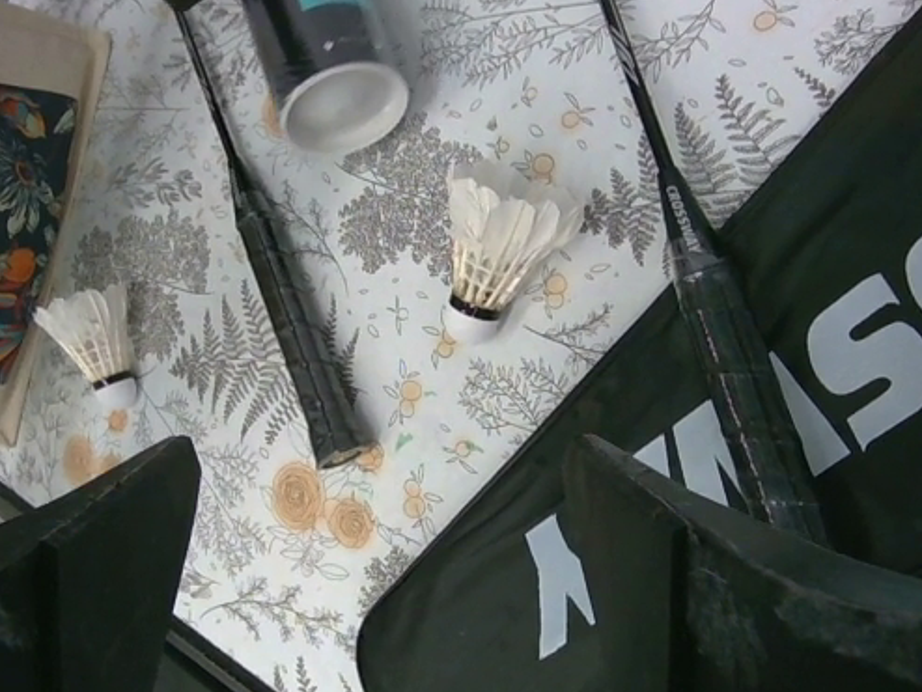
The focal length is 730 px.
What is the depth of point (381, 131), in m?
0.397
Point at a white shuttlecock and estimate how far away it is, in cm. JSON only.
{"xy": [88, 321], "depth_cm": 48.3}
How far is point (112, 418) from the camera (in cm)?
52.9
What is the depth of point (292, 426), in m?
0.434
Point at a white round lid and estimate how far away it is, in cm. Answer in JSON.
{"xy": [346, 107], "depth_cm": 37.7}
